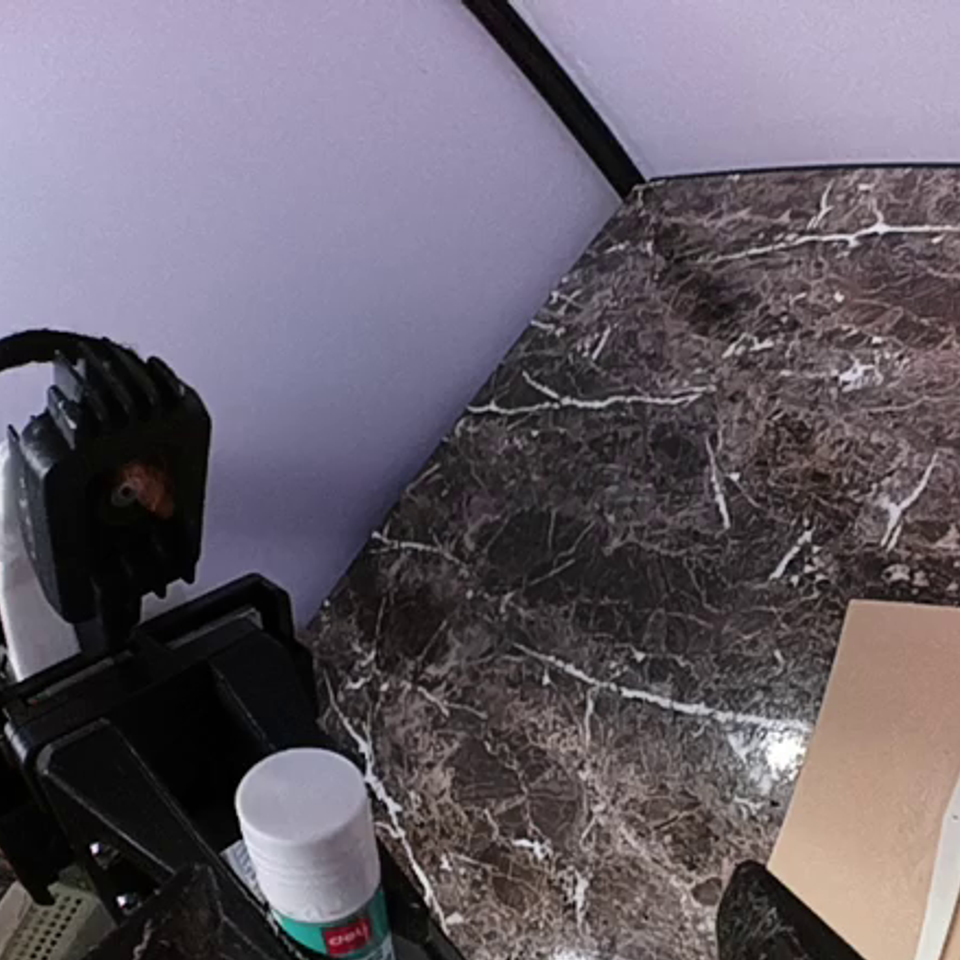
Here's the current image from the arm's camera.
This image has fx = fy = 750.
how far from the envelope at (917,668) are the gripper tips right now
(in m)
Roughly 0.330 m
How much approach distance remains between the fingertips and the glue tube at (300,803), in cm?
Roughly 2.6 cm
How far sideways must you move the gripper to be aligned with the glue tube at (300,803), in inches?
Left 1.1 in
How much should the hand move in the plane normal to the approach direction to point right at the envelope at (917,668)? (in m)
Right 0.228 m, then down 0.120 m
